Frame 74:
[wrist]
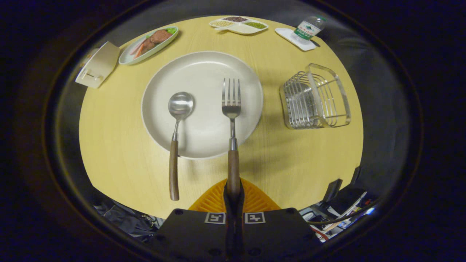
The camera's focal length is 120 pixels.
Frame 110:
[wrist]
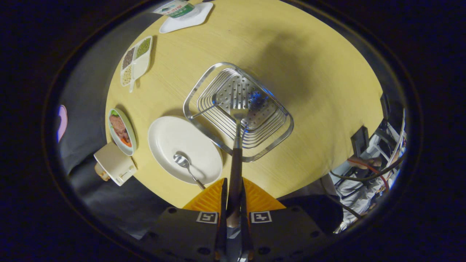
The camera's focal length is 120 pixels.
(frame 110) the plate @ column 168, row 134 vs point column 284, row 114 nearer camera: Point column 284, row 114
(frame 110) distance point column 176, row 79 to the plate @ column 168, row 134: 14 centimetres
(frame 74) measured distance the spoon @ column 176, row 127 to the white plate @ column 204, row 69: 13 centimetres
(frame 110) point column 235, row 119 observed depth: 19 centimetres
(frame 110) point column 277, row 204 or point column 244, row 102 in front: Point column 277, row 204
